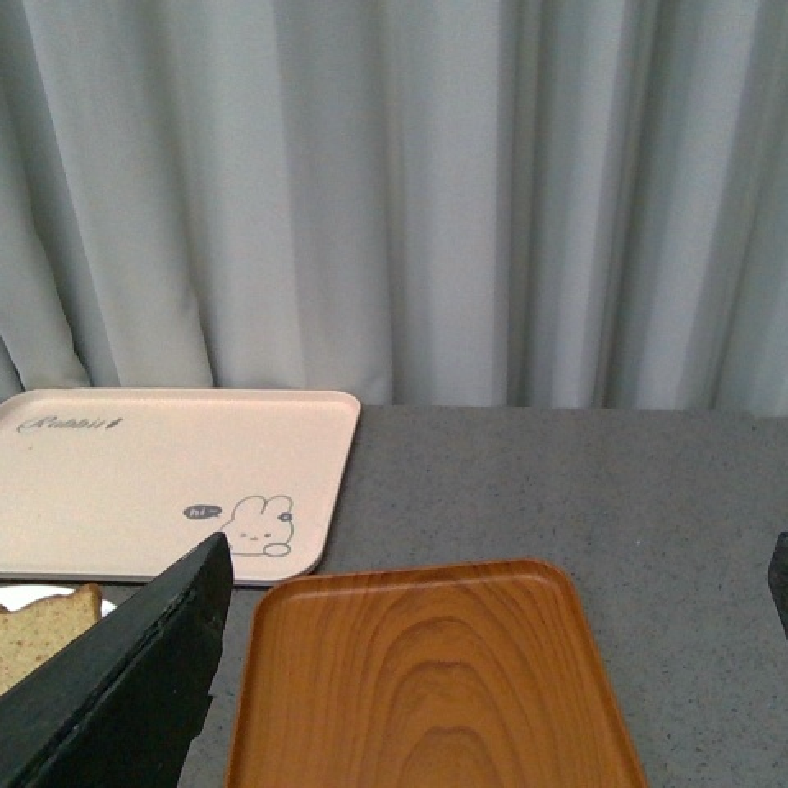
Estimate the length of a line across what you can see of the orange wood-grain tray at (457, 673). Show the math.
Real size ≈ 21.9 cm
Opposite edges: (243, 673), (604, 673)
Size in pixels = 604 - 243 = 361 px
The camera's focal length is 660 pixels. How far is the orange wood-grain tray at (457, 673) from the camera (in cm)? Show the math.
Distance = focal length * real size / size in pixels = 660 * 21.9 / 361 = 40.0 cm
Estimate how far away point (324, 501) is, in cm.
54.6
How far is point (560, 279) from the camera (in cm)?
64.1
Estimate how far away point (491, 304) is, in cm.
63.7
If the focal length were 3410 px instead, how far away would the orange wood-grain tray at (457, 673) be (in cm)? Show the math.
Distance = focal length * real size / size in pixels = 3410 * 21.9 / 361 = 206.9 cm
